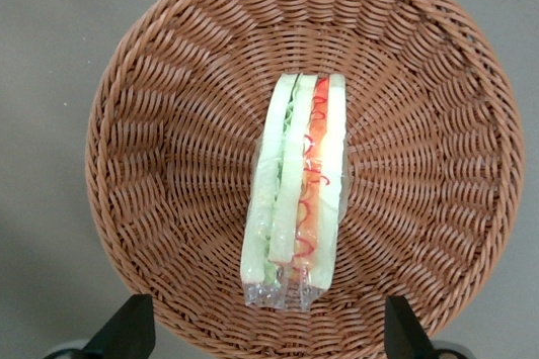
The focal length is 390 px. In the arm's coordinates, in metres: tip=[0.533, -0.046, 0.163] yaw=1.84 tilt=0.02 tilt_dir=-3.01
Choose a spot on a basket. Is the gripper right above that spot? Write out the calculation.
Basket: pixel (184, 92)
Going straight down, the gripper lands at: (276, 272)
Gap right in the picture ~ -0.074 m
Gap up in the picture ~ 0.095 m
Picture right, in the arm's axes = (cos(yaw), sin(yaw)) = (cos(1.84), sin(1.84)) = (-0.266, 0.964)
Picture up, in the arm's axes = (-sin(yaw), cos(yaw)) = (-0.964, -0.266)
Move = gap right * picture right + gap up * picture up = -0.074 * (-0.266, 0.964) + 0.095 * (-0.964, -0.266) = (-0.072, -0.097) m
Target = tip + move = (0.533, -0.046) + (-0.072, -0.097) = (0.461, -0.143) m
Length of the move = sqrt((-0.072)**2 + (-0.097)**2) = 0.121 m
Lined up (within 0.02 m)? 0.121 >= 0.02, so no
